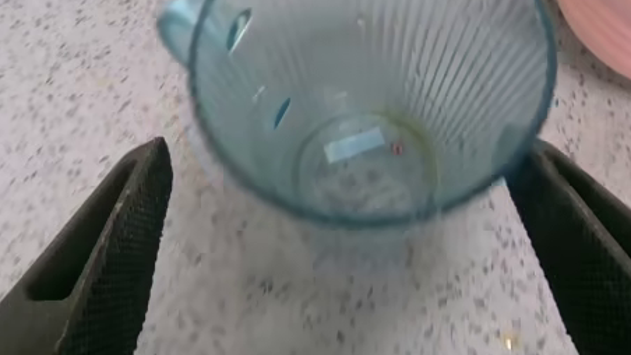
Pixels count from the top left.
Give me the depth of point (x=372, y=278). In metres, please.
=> 0.193 m
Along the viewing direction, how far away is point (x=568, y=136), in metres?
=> 0.202 m
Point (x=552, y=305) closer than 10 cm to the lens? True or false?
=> false
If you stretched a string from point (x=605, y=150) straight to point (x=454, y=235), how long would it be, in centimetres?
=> 7.6 cm
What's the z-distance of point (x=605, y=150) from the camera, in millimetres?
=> 198 mm
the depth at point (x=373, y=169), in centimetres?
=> 20.4 cm
